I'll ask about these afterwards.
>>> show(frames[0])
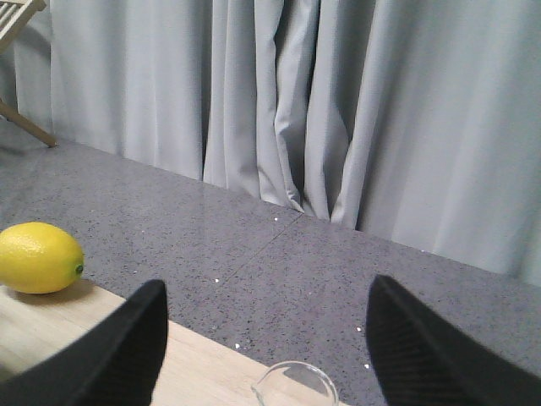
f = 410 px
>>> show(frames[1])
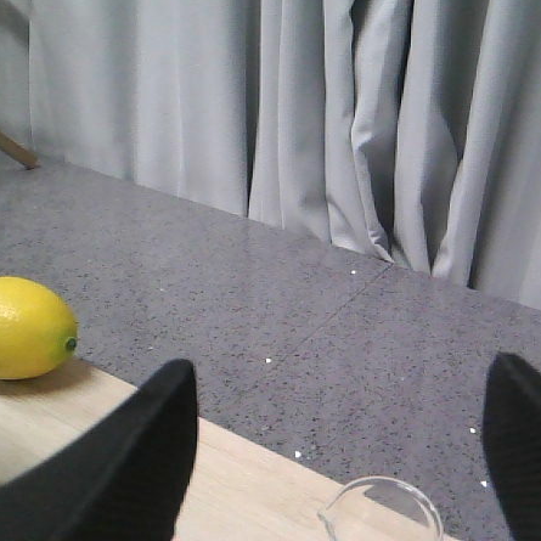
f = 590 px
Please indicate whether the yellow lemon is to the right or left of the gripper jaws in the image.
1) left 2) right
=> 1
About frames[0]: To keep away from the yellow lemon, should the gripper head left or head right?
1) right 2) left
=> 1
